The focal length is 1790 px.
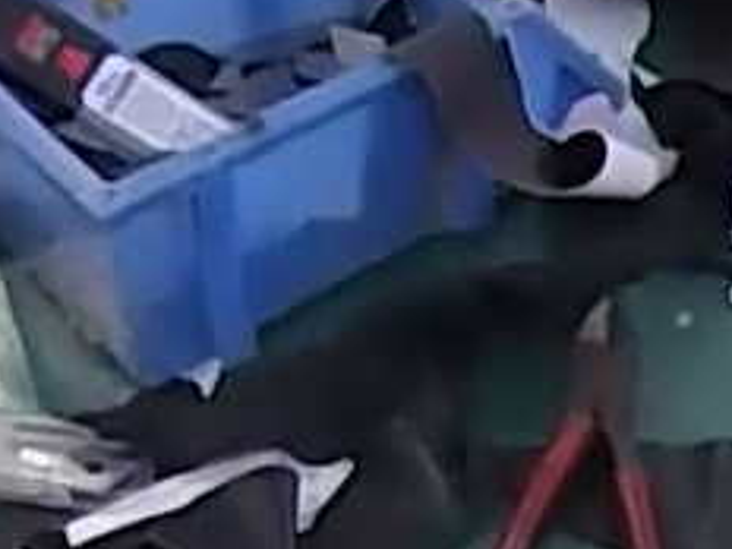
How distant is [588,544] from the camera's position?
1.496 feet

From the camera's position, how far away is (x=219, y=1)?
0.570 meters

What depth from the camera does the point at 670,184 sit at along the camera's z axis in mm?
526

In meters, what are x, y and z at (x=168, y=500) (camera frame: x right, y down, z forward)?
(-0.052, 0.059, 0.470)

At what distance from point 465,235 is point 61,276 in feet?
0.395

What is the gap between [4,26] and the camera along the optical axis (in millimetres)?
508

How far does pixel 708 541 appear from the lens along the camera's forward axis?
0.451 meters

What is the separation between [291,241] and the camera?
502 mm

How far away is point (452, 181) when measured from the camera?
0.526 meters

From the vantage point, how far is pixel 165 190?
0.449m

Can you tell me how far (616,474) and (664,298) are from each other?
0.256ft

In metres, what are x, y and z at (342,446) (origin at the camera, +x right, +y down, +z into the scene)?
(-0.006, 0.046, 0.474)

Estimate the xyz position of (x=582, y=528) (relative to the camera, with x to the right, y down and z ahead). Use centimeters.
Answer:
(5.6, 6.5, 45.8)

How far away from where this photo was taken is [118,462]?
1.567ft

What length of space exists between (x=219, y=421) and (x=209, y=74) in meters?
0.129
